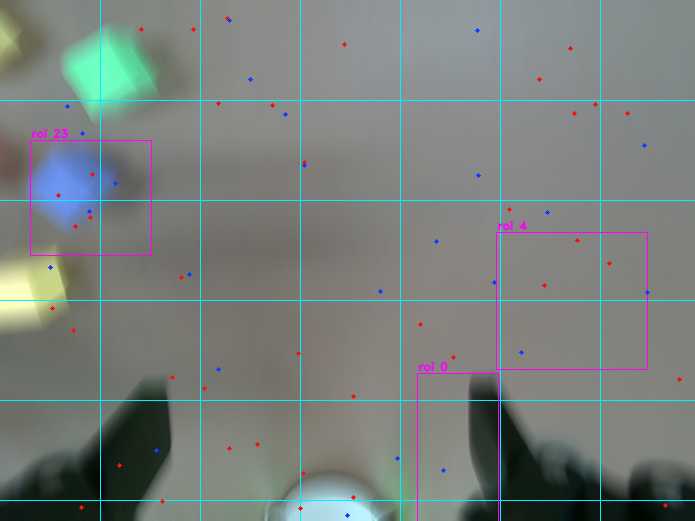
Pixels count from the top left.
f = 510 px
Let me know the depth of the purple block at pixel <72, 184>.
Roughly 558 mm from the viewpoint.
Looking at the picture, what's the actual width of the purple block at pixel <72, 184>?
I'd put it at 73 mm.
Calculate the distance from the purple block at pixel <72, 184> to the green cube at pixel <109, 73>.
It comes to 131 mm.
